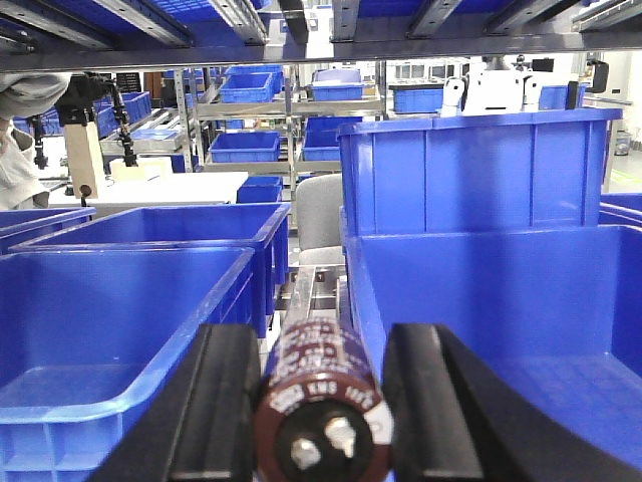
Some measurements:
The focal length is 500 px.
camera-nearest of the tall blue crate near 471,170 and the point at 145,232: tall blue crate near 471,170
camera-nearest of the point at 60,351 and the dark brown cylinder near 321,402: dark brown cylinder near 321,402
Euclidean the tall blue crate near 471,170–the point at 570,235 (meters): 0.138
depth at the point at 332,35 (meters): 0.922
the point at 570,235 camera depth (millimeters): 596
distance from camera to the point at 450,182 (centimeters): 62.2
